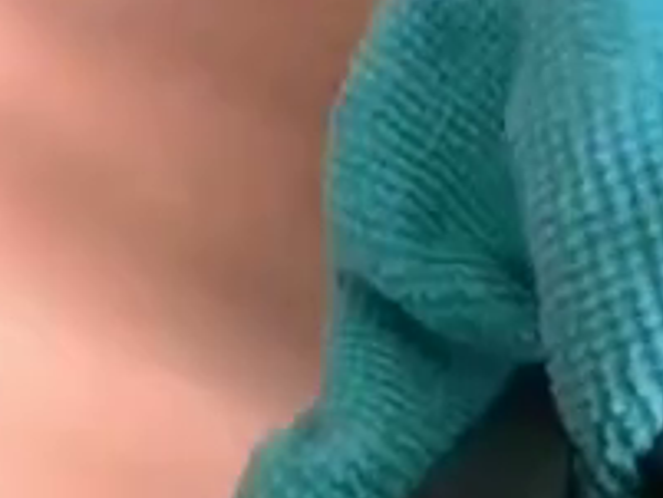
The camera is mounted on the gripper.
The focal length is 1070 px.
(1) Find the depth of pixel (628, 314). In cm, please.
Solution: Maybe 9.0 centimetres.
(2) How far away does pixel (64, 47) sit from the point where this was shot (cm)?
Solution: Roughly 14.7 centimetres from the viewpoint.
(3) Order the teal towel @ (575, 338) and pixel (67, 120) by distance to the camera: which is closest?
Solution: The teal towel @ (575, 338) is nearer the lens.
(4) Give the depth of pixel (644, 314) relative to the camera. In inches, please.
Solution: Around 3.5 inches.
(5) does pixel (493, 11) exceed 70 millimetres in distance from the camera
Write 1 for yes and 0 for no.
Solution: 1
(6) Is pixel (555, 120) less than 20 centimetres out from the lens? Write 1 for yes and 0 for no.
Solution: 1
